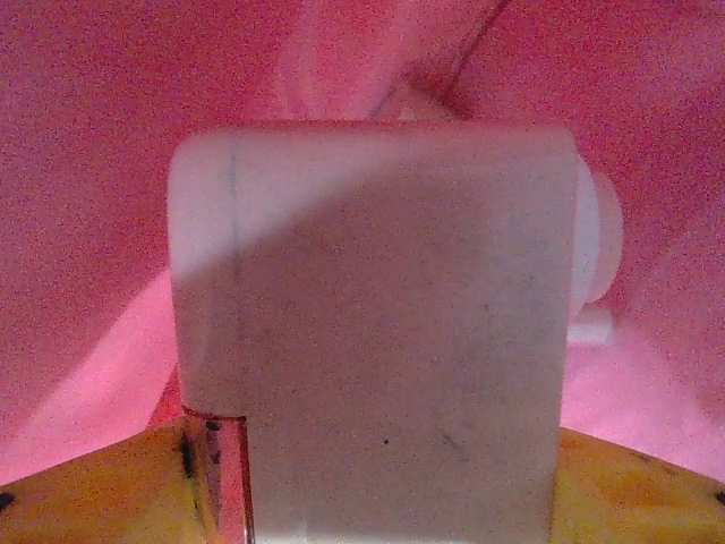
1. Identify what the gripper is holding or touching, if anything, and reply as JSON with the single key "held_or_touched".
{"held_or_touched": "pale box-shaped object with rounded corners"}
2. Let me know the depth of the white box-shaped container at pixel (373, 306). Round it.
Roughly 7 cm.
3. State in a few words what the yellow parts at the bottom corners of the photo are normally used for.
Gripping and holding objects
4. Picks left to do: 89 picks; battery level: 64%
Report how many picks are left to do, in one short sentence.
There are 89 picks left to do.
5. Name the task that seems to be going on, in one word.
Grasping
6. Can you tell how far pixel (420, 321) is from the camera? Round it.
Roughly 7 cm.
